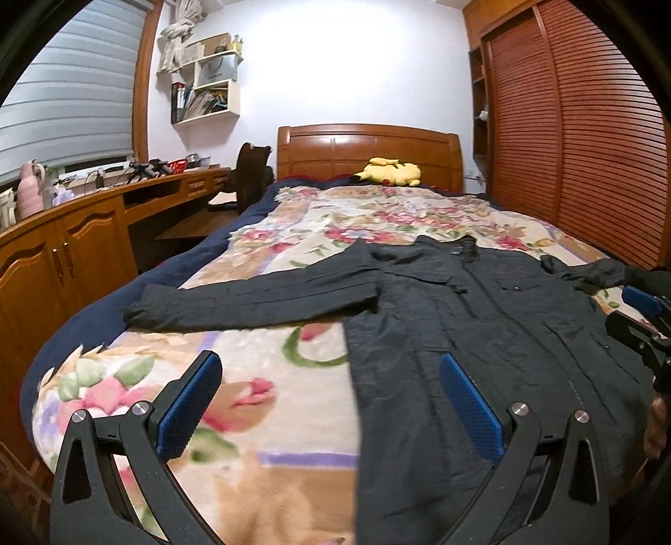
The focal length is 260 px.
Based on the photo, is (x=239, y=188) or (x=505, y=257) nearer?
(x=505, y=257)

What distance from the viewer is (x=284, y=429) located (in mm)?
189

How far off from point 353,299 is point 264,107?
6.400 ft

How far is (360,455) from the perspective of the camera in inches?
5.87

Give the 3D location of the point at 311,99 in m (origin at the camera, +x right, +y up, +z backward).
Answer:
(-0.139, 1.386, -1.615)

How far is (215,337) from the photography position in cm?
31.2

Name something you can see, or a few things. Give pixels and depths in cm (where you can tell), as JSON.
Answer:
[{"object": "wooden headboard", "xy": [370, 146], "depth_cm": 168.1}, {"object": "large black jacket", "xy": [461, 317], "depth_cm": 33.2}, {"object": "floral bedspread", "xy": [268, 377], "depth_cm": 25.2}, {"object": "slatted wardrobe", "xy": [586, 146]}, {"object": "dark chair", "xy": [247, 175], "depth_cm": 119.1}, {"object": "yellow plush toy", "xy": [388, 171], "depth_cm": 157.9}]

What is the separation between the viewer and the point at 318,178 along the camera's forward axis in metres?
1.753

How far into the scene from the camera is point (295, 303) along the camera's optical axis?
1.246 feet

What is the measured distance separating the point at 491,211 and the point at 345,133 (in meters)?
1.163

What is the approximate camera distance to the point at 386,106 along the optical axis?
1614 millimetres

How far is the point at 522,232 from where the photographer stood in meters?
0.755

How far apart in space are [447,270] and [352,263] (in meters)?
0.186

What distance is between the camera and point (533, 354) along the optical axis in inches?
9.26

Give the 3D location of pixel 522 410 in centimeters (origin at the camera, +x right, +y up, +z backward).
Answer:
(6.3, -4.2, -6.0)

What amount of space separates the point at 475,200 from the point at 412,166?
48.5 cm

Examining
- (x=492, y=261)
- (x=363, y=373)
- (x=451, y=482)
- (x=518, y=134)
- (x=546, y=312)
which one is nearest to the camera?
(x=451, y=482)

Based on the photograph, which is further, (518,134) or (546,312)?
(518,134)
